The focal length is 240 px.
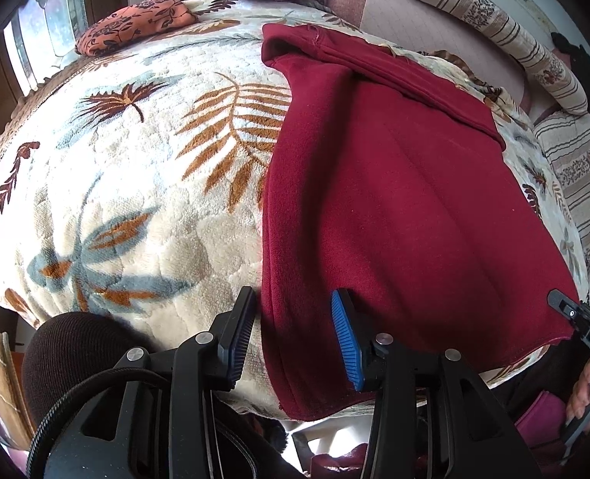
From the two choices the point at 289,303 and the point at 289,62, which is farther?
the point at 289,62

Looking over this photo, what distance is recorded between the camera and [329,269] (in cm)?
11.9

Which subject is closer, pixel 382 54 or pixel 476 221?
pixel 476 221

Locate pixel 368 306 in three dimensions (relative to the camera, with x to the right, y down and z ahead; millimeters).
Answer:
(37, 34, 113)

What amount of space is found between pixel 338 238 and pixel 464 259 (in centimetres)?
9.3

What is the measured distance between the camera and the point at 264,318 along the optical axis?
0.106 meters

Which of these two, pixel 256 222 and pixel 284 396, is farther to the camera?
pixel 256 222

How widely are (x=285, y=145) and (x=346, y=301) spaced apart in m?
0.098

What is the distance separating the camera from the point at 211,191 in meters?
0.133

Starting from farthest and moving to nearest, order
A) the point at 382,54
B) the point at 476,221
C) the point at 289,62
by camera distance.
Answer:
the point at 382,54
the point at 289,62
the point at 476,221

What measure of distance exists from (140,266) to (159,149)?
0.085m

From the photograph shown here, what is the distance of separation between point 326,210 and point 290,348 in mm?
76

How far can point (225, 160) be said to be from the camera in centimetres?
14.3

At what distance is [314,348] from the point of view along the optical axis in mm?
104

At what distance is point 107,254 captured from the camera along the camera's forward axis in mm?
111

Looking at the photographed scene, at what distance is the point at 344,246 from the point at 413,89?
0.851ft

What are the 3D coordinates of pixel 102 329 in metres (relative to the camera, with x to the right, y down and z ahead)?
(-0.113, 0.053, 0.098)

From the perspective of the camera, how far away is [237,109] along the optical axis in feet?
0.552

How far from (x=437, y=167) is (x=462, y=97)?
27.2cm

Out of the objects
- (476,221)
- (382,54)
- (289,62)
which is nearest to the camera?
(476,221)

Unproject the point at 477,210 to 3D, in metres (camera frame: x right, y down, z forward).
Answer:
(0.157, -0.025, 0.160)

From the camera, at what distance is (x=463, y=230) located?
0.485ft

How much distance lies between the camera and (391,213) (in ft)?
0.460
